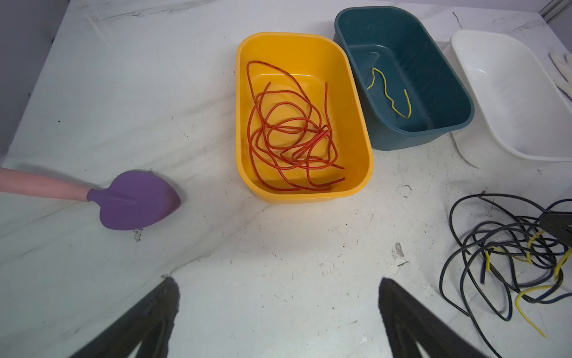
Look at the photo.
[INFO] TCP correction for the yellow bin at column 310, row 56: Right: 5.4 cm / up: 10.4 cm
[INFO] axial distance tip to the yellow bin: 31.8 cm
